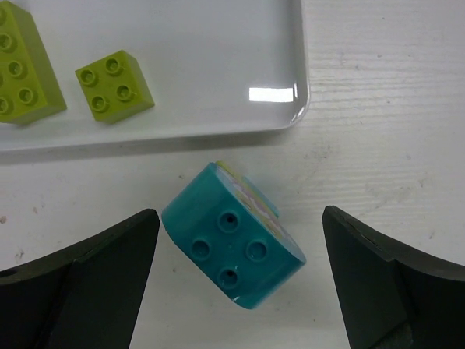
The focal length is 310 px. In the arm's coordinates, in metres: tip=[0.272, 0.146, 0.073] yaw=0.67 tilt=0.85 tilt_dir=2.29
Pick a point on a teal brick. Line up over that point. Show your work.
Teal brick: at (234, 246)
Where the gripper would land: (239, 214)
Offset right in the image ≈ 0.000 m
Offset up in the image ≈ -0.008 m
Image right, in the arm's axes = (cos(yaw), sin(yaw)) = (cos(0.67), sin(0.67)) = (0.784, 0.621)
Image up, in the arm's axes = (-sin(yaw), cos(yaw)) = (-0.621, 0.784)
Move = offset right × image right + offset up × image up = 0.000 × (0.784, 0.621) + (-0.008) × (-0.621, 0.784) = (0.005, -0.006) m
Goal = tip + move = (0.272, 0.146) + (0.005, -0.006) = (0.277, 0.140) m
Distance to move = √(0.005² + (-0.006)²) = 0.008 m
Already lined up (within 0.02 m)? 0.008 < 0.02, so yes
